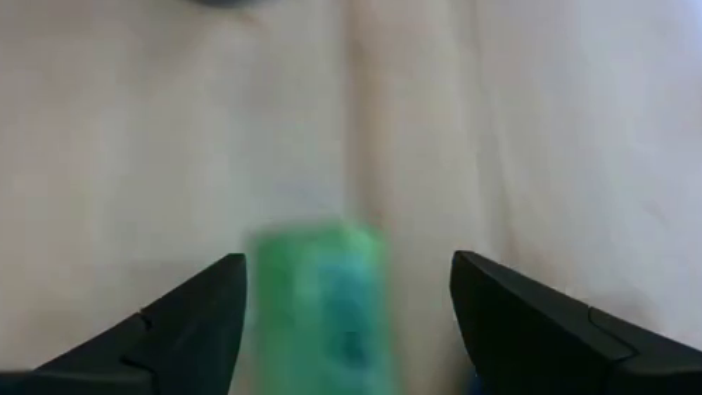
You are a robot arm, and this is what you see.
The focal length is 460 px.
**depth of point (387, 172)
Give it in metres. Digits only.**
0.150

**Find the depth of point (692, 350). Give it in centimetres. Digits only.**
6.8

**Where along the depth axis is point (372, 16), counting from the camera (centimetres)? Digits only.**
16.5

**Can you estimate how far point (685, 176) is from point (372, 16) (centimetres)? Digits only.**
11.6

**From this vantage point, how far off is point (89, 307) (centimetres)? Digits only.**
13.5

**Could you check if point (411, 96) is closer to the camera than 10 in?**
yes

